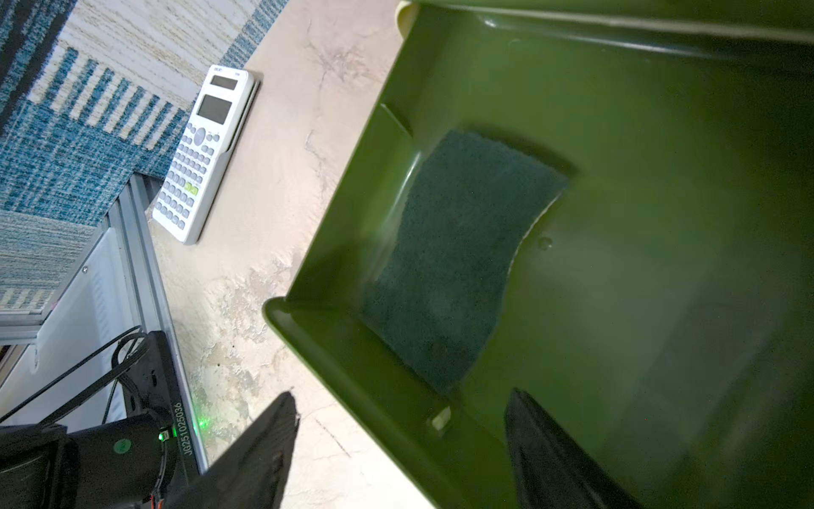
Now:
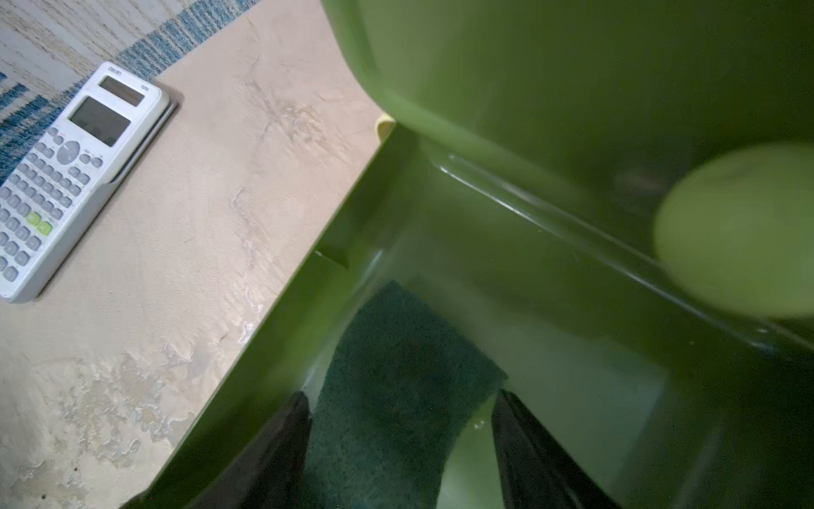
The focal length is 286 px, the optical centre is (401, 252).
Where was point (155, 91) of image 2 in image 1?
[244, 74]
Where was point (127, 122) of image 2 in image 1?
[230, 104]
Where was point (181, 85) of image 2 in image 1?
[260, 66]
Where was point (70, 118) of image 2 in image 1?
[197, 113]
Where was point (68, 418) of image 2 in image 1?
[225, 315]
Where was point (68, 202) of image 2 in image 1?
[204, 170]
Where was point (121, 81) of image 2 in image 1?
[222, 75]
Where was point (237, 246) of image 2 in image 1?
[312, 176]
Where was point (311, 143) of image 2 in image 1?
[358, 77]
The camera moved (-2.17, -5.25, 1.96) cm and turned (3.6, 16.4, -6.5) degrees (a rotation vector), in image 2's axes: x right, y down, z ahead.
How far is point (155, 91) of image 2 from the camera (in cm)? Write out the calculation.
Same point in image 1: (244, 74)
Lens distortion: small, but non-square pixels can throw off triangulation
Depth: about 21.8 cm
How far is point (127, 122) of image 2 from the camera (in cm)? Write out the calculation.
Same point in image 1: (230, 104)
Lens distortion: small, but non-square pixels can throw off triangulation
Depth: about 21.5 cm
